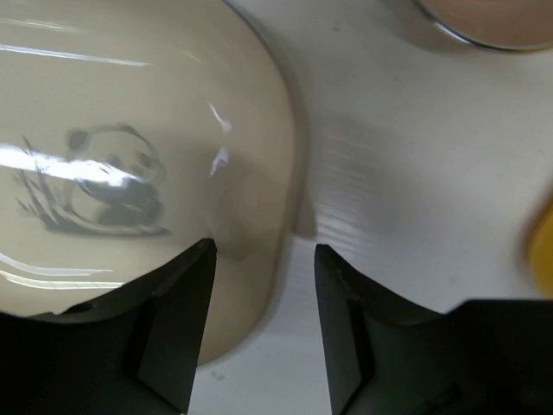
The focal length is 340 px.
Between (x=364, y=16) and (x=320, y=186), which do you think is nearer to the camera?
(x=364, y=16)

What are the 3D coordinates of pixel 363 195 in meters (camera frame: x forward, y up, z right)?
(0.154, 0.007, 0.039)

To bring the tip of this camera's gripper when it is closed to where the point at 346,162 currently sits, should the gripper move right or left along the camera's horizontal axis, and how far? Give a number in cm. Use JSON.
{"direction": "right", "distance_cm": 3.6}

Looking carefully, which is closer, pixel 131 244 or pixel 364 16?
pixel 364 16

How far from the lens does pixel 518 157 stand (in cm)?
15.4

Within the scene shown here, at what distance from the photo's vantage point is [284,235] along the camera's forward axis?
0.16 metres

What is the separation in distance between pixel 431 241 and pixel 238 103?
116 mm

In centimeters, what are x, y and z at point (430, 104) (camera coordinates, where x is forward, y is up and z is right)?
(13.8, 4.4, 6.3)

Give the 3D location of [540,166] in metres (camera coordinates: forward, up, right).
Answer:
(0.157, 0.021, 0.123)

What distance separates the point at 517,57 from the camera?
133 millimetres

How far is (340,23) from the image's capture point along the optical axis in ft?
0.40

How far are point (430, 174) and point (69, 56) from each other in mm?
151

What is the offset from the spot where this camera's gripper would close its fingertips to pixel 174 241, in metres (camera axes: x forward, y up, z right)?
(0.005, 0.003, -0.041)

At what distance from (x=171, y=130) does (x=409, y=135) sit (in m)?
0.10

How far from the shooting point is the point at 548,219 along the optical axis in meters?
0.15

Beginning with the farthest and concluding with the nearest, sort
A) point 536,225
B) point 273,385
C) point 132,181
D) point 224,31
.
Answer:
point 273,385 → point 536,225 → point 132,181 → point 224,31

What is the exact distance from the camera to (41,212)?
0.14 m

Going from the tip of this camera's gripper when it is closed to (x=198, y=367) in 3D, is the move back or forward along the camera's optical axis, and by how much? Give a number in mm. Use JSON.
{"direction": "forward", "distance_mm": 44}

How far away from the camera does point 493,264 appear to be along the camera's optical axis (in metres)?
0.18

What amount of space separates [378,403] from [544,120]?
15.0 centimetres

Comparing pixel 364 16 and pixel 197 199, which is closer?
pixel 364 16

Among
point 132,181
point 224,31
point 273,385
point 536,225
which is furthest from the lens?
point 273,385

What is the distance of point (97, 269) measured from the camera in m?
0.16

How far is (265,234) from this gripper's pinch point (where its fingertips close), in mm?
10

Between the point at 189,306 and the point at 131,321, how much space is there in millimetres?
42

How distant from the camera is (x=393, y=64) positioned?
0.426 ft

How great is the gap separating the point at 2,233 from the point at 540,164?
24.3 centimetres
